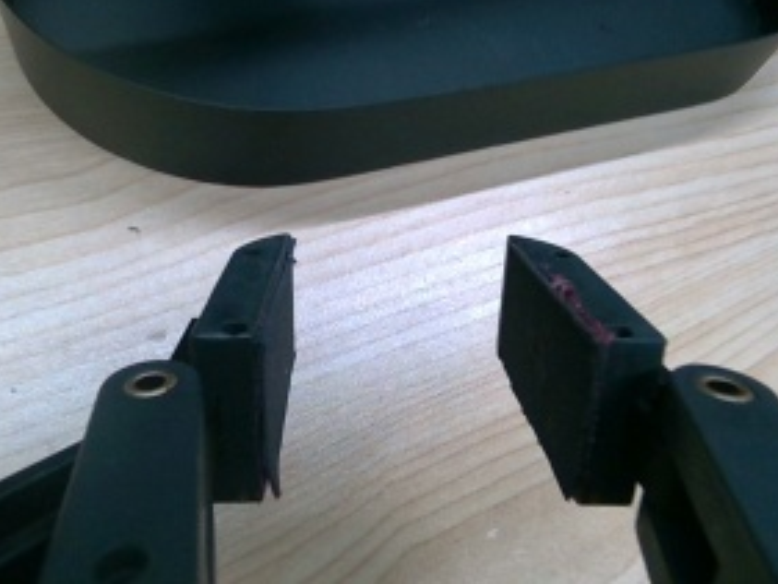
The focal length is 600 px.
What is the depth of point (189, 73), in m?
0.18
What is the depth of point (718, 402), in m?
0.07
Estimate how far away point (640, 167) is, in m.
0.20
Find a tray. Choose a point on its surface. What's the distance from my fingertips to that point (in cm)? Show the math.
Where the fingertips would meet: at (392, 292), depth ≈ 11.4 cm
Tray: at (264, 51), depth ≈ 19.5 cm
Ahead = object depth − fingertip depth = 19.5 − 11.4 = 8.1 cm
Right of the fingertips ≈ -3.4 cm
Down from the fingertips ≈ -7.3 cm
Straight-line distance = √(ahead² + right² + down²) = √(8.1² + (-3.4)² + (-7.3)²) = 11.4 cm
